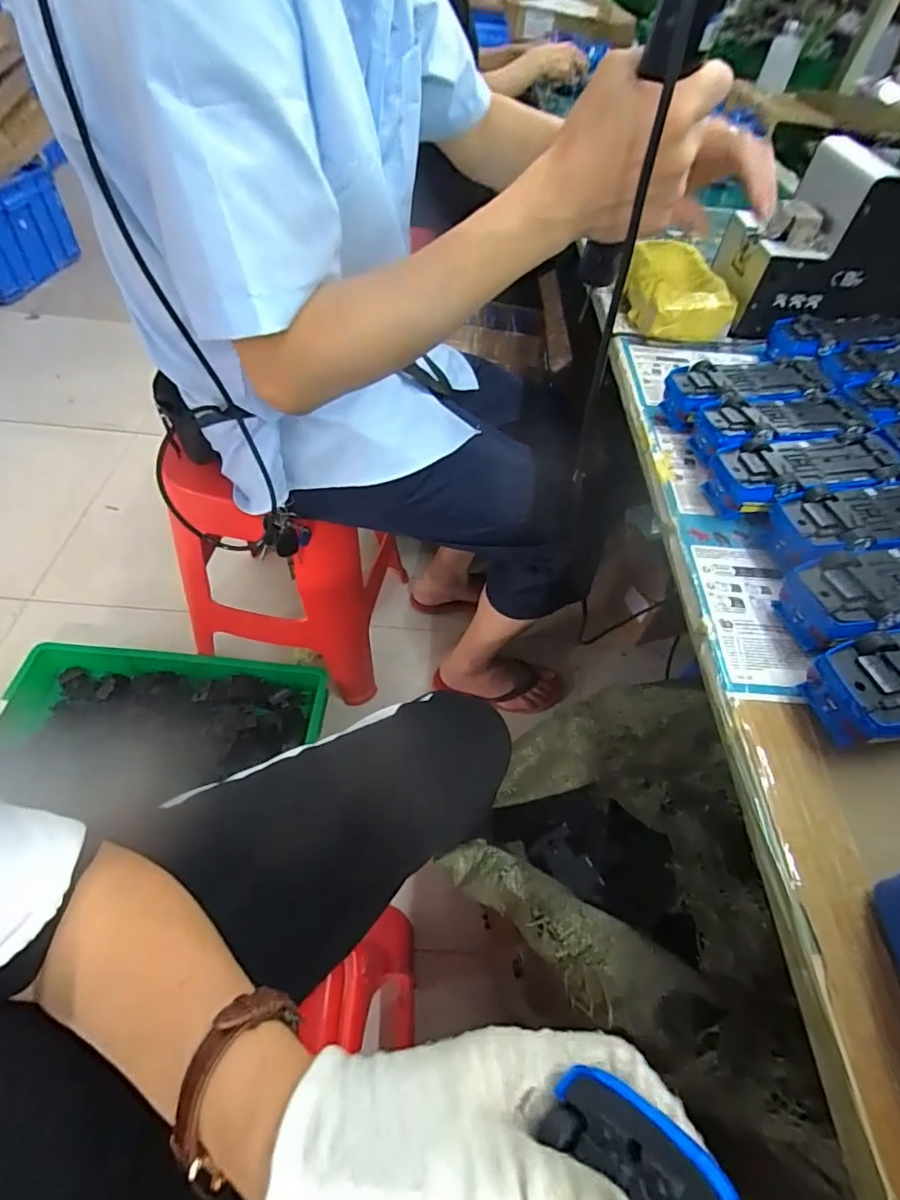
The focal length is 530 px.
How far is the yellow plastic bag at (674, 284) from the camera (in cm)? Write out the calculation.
Endpoints: (625, 300), (736, 300)
True size: about 12.0 cm
Apparent size = 736 - 625 = 111 px
Distance from the camera = focal length * true size / apparent size = 530 * 12.0 / 111 = 57.3 cm
